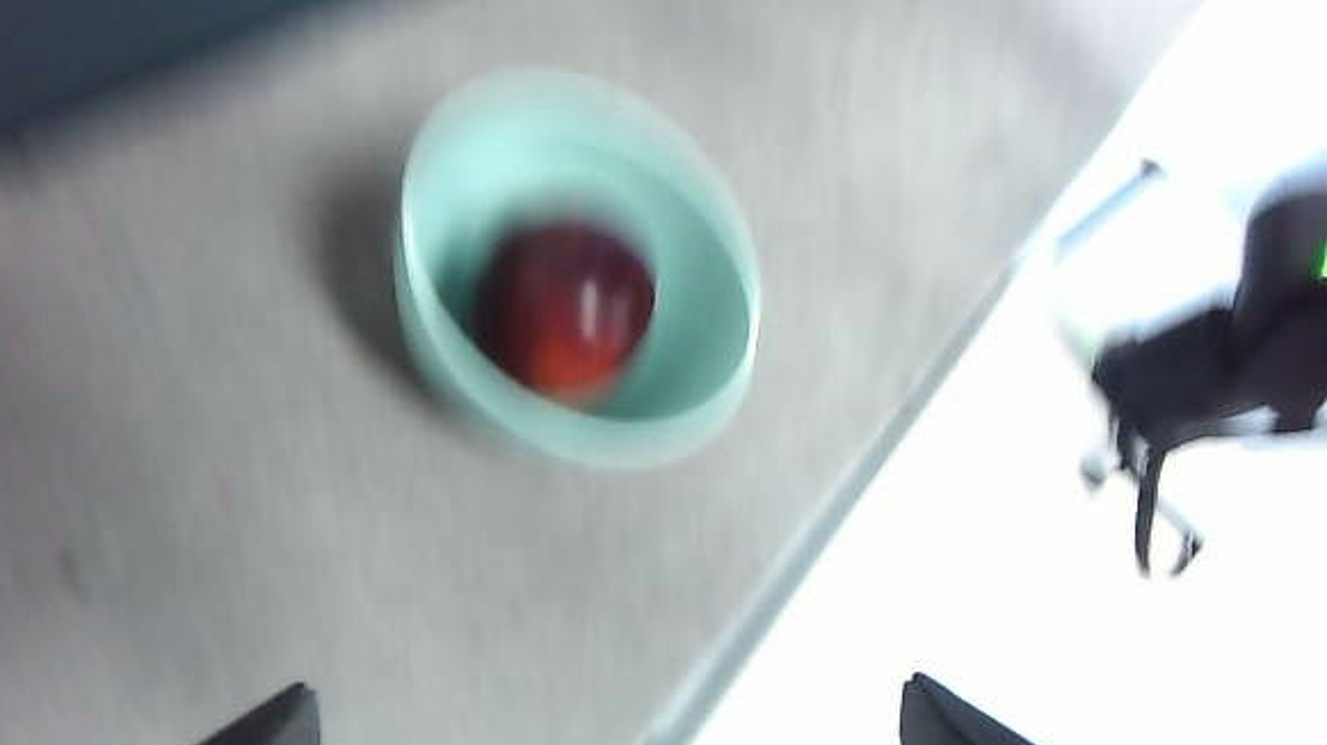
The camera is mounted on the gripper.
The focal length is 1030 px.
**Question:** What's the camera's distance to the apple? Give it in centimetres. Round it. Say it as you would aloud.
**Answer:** Thirty centimetres.

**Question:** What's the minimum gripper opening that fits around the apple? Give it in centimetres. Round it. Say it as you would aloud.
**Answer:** Five centimetres.

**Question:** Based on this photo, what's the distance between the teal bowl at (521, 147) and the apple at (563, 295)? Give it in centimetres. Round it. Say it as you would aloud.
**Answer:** Six centimetres.

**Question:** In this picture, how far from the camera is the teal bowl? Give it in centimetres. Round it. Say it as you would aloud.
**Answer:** Thirty-four centimetres.

